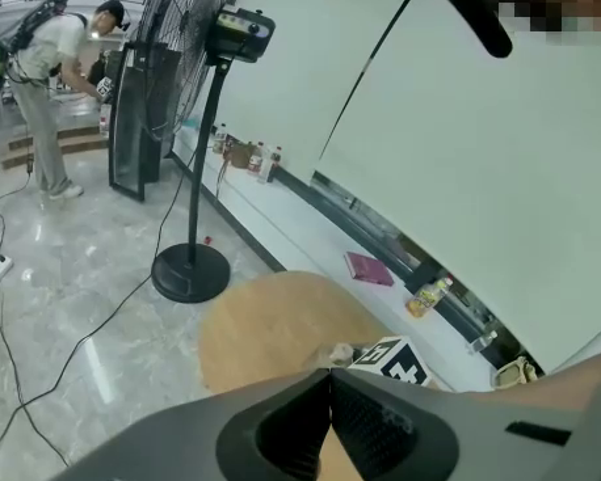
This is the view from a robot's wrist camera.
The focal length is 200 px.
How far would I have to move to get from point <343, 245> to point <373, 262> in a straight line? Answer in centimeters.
20.0 cm
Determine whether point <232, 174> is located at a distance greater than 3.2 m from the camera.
no
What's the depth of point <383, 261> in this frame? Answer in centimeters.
108.1 cm
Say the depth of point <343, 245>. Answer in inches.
42.9 in
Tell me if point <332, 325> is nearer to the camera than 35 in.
yes
